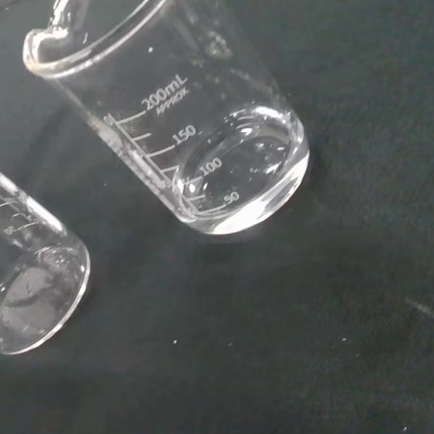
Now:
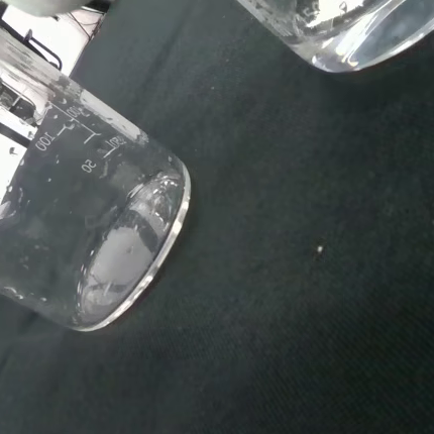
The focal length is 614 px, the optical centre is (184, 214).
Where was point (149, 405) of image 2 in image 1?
[67, 414]
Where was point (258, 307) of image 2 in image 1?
[140, 367]
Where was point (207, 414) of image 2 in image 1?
[108, 424]
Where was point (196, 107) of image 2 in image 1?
[91, 194]
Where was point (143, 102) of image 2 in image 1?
[39, 160]
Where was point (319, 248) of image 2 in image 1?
[177, 340]
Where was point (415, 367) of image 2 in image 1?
[217, 415]
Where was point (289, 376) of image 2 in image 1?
[157, 410]
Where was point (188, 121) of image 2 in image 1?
[84, 204]
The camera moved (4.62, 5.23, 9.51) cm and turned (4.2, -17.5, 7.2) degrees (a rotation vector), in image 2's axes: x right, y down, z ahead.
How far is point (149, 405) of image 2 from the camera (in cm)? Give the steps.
Match in image 1: (67, 414)
Lens distortion: small
Without the rotation = (67, 414) rotated by (-4.2, 17.5, -7.2) degrees = (285, 466)
Shift in x = 285 - 149 = 136 px
Pixels from centre = 285 - 184 = 101 px
Depth = (focal length · move right - pixels from centre · move ahead) / shift = (614 · 4.62 - 101 · 9.51) / 136 = (2836.68 - 960.51) / 136 = 1876.17 / 136 = 13.8 cm
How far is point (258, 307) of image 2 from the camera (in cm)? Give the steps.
Match in image 1: (140, 367)
Lens distortion: small
Without the rotation = (140, 367) rotated by (-4.2, 17.5, -7.2) degrees = (355, 414)
Shift in y = 414 - 307 = 107 px
Pixels from centre = 414 - 214 = 200 px
Depth = (focal length · move down - pixels from centre · move ahead) / shift = (614 · 5.23 - 200 · 9.51) / 107 = (3211.22 - 1902) / 107 = 1309.22 / 107 = 12.2 cm
